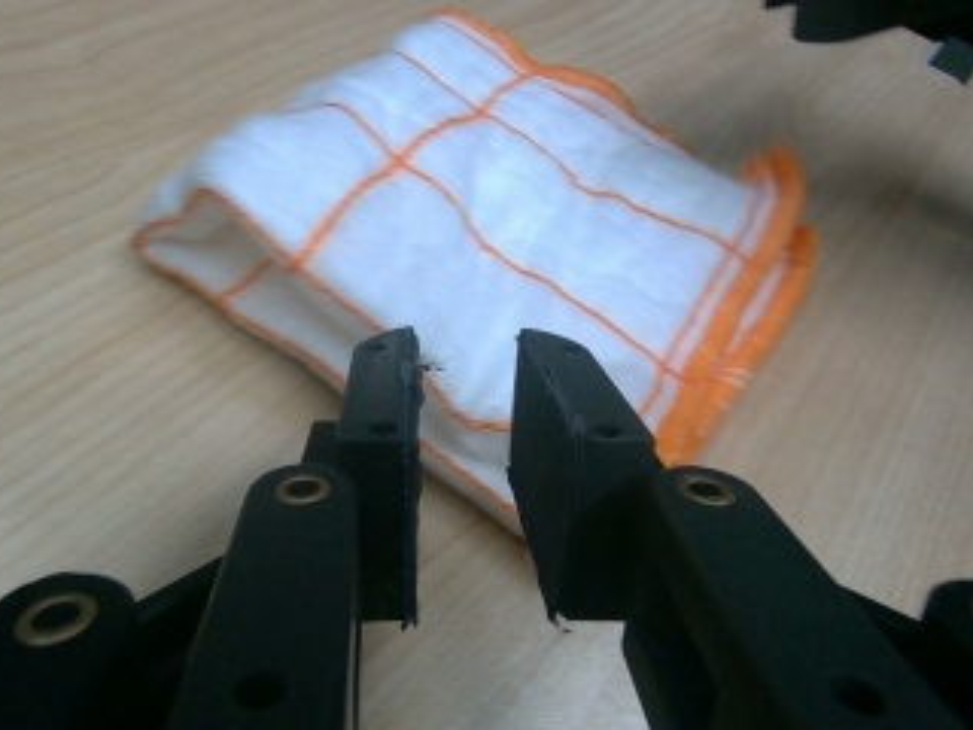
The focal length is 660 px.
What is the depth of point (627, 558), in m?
0.077
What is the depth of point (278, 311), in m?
0.151
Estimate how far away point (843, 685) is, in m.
0.049
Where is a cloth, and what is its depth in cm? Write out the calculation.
Location: (460, 199)
Edges: (301, 93), (732, 400)
Apparent size = √((732 − 301)² + (400 − 93)²) = 529 px
Actual size ≈ 13.0 cm
Depth = focal length × actual size ÷ apparent size = 660 × 13.0 ÷ 529 = 16.2 cm
